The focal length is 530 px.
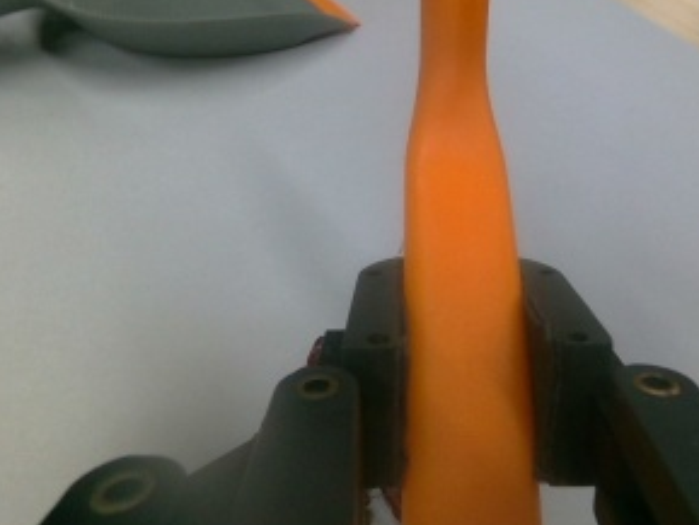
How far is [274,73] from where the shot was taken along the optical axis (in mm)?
291

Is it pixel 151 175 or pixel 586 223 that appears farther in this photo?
pixel 151 175

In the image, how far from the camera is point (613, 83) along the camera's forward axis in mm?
275

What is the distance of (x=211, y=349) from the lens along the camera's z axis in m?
0.195

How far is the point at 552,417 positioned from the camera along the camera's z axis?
7.5 cm

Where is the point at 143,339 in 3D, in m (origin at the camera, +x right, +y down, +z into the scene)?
(-0.074, 0.028, 0.199)

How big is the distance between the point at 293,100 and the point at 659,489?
0.258 m

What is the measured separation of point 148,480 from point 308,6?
31.6cm

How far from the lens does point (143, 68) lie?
11.70 inches

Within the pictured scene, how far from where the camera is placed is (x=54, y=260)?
0.224 meters

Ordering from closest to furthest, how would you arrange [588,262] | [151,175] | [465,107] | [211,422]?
[465,107] → [211,422] → [588,262] → [151,175]

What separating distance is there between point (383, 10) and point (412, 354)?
29.4 centimetres

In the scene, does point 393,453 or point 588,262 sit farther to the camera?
point 588,262

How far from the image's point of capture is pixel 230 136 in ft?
0.862

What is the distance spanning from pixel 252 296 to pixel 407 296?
0.409 ft

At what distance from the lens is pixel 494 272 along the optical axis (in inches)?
3.55

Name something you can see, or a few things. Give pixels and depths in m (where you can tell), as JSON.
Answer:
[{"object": "dustpan", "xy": [177, 18]}, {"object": "brush", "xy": [463, 332], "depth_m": 0.086}]

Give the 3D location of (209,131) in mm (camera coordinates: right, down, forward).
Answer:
(-67, -63, 266)
